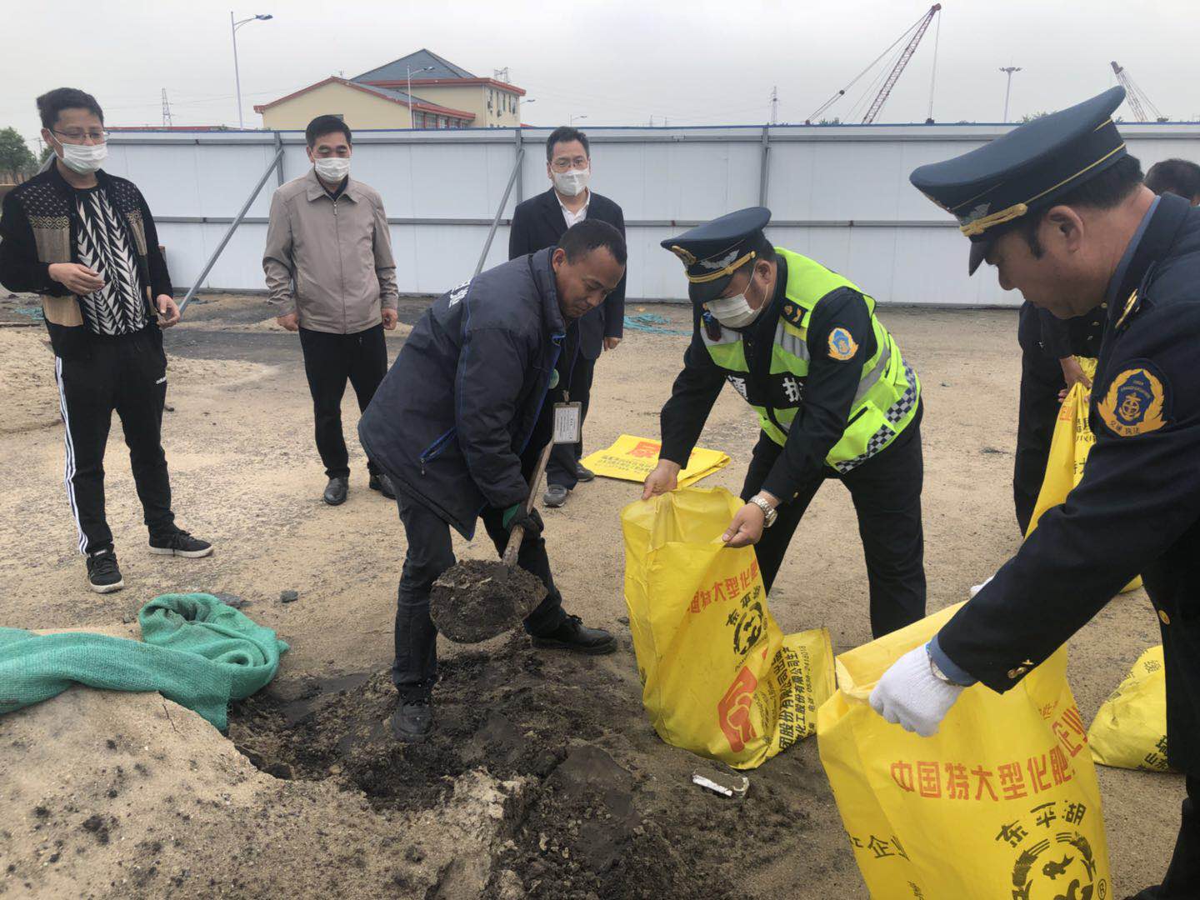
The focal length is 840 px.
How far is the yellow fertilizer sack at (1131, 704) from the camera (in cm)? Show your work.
Edges: (1154, 645), (1159, 772)
Physical size: about 39.1 cm
Size in pixels = sqrt((1159 - 1154)^2 + (772 - 645)^2) = 127 px
Distance = focal length * physical size / size in pixels = 840 * 39.1 / 127 = 258.6 cm
